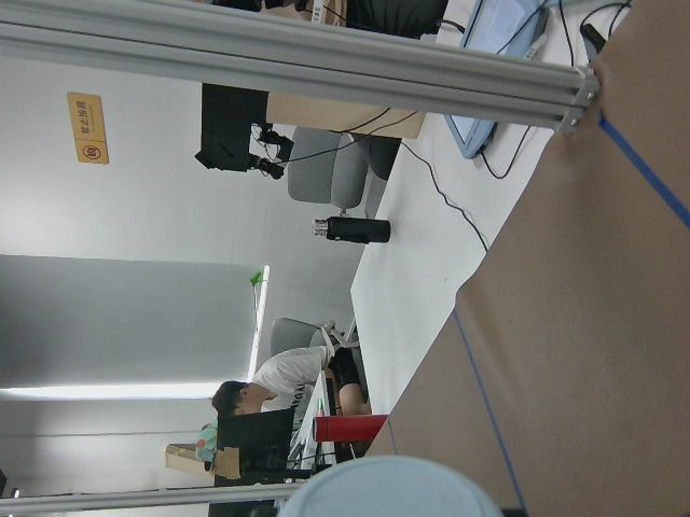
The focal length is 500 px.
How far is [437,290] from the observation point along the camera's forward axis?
115.0 cm

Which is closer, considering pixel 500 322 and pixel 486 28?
pixel 500 322

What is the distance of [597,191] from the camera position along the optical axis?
53.9 cm

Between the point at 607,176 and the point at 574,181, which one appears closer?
the point at 607,176

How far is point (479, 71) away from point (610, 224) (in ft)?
0.69

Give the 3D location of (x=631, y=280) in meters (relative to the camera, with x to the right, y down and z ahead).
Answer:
(0.280, 0.023, 0.490)

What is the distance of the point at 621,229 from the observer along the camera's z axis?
50.5 centimetres

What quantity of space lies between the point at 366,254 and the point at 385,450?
28.48 inches

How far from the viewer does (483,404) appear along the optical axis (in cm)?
74.4

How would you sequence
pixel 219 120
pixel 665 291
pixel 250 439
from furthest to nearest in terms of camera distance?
pixel 250 439
pixel 219 120
pixel 665 291

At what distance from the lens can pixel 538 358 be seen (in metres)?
0.62

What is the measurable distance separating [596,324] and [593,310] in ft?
0.05

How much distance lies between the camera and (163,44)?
0.44m

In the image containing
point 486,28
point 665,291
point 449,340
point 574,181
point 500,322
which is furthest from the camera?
point 486,28

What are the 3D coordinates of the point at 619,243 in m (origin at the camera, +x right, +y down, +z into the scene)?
(0.278, -0.013, 0.507)

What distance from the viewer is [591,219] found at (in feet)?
1.79

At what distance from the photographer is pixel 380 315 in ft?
5.00

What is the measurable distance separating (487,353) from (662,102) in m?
0.41

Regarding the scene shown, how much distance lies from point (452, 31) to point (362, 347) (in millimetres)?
1001

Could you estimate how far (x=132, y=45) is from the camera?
43.3 cm

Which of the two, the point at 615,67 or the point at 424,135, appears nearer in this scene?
the point at 615,67

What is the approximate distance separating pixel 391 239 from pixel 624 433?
1008 millimetres

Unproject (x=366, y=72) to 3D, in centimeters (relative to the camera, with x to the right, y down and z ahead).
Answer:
(1.9, -17.9, 48.4)
